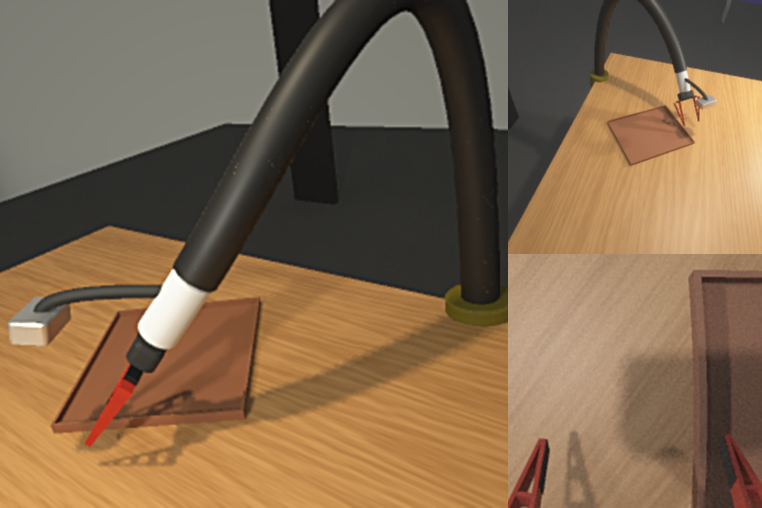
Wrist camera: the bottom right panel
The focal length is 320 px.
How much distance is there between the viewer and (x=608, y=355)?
0.148 meters

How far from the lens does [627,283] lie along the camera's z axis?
0.147 m

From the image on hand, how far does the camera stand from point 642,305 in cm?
14.8

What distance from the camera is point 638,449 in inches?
5.88

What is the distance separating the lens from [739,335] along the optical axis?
147 millimetres
